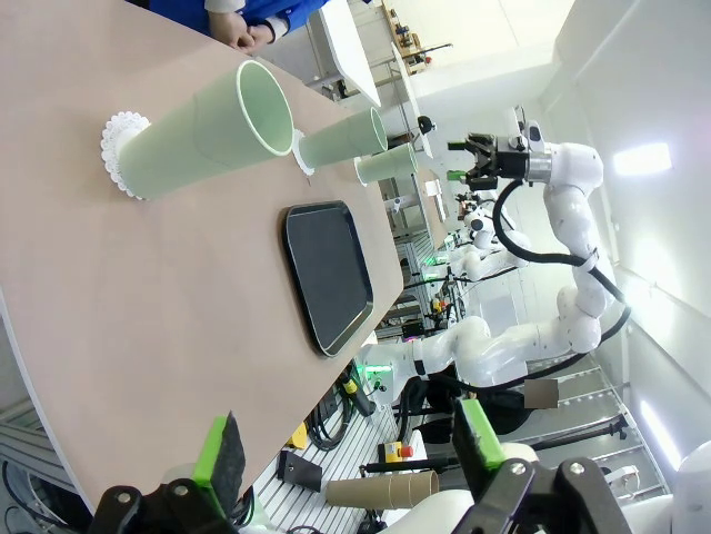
estimated 3D distance, point (288, 272) to point (384, 448) = 83.5 cm
point (62, 183) camera distance = 27.0 cm
point (533, 94) observed depth = 448.4 cm
distance between point (596, 421) and point (350, 154) = 429.1 cm
point (653, 121) depth (from camera) = 234.3 cm
